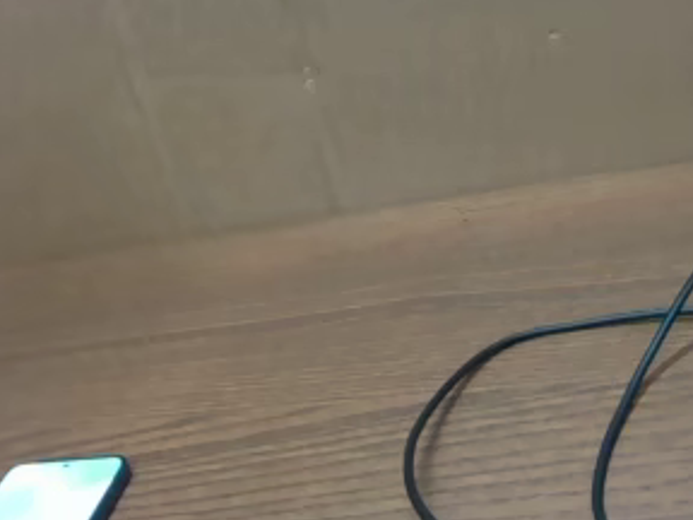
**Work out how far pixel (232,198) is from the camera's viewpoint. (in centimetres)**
About 67.8 centimetres.

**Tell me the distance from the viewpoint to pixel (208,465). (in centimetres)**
The depth is 41.2 centimetres.

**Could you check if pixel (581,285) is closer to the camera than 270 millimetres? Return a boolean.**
False

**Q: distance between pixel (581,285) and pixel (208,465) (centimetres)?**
Around 24.0 centimetres, point to point.

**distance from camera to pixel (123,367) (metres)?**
I'd estimate 0.527 metres.

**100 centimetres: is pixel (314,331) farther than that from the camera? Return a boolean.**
False

